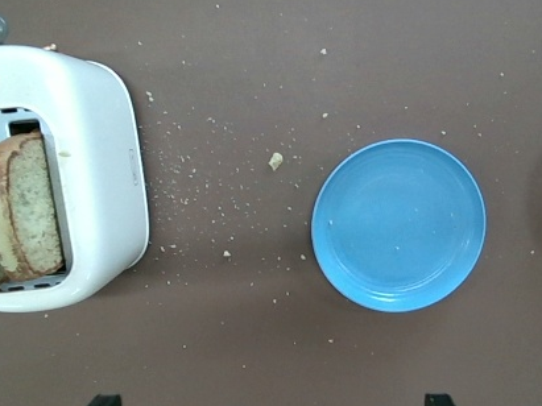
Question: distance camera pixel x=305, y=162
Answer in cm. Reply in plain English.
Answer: From where the picture was taken, pixel x=305, y=162 is about 58.3 centimeters away.

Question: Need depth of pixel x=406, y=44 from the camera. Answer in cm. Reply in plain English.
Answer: From the lens, pixel x=406, y=44 is about 56.1 centimeters away.

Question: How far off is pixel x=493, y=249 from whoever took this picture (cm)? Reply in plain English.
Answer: Seen from the camera, pixel x=493, y=249 lies at a depth of 58.9 centimeters.

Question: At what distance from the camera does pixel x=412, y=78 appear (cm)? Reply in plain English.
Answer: Measured from the camera, pixel x=412, y=78 is 56.6 centimeters away.

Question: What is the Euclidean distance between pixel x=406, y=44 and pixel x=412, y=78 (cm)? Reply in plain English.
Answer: A string stretched from pixel x=406, y=44 to pixel x=412, y=78 would measure 3.8 centimeters.

